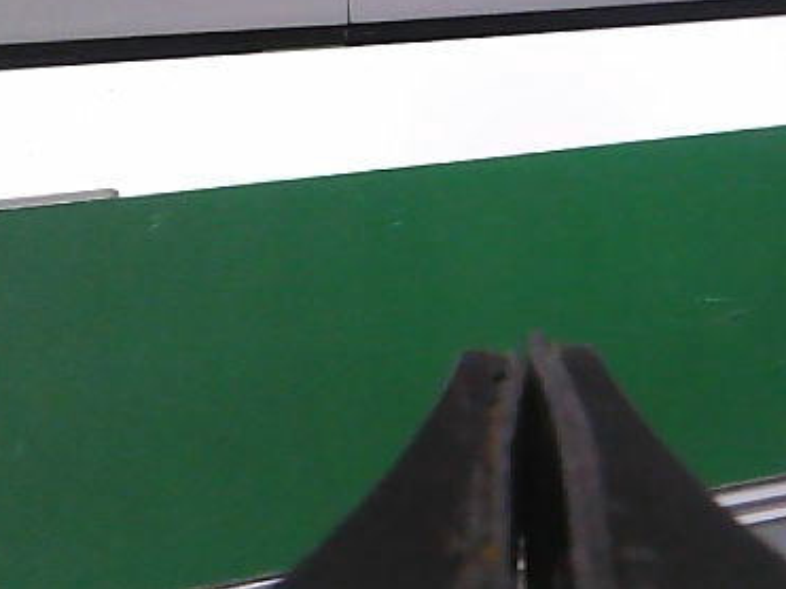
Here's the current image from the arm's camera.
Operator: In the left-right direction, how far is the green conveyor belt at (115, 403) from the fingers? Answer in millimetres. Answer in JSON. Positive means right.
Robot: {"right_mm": -114}
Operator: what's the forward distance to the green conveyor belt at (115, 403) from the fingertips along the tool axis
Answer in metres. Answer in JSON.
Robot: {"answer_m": 0.167}
